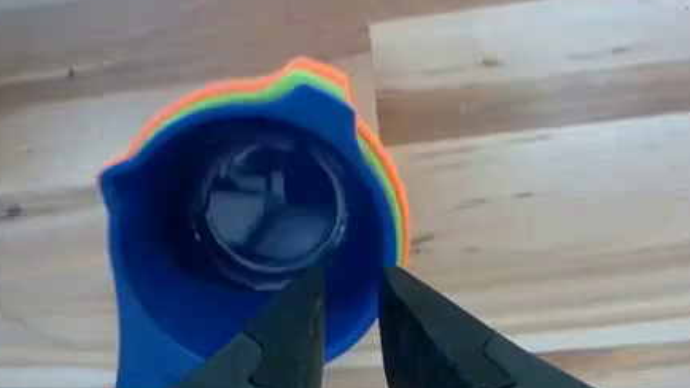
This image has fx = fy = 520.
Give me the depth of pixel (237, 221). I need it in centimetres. approximately 17.4 cm
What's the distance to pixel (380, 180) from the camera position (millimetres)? approximately 136 mm
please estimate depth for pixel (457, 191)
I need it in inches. approximately 7.7 in
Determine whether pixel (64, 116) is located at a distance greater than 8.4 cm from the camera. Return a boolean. true
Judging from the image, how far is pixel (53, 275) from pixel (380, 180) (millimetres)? approximately 150 mm
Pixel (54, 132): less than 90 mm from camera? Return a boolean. false
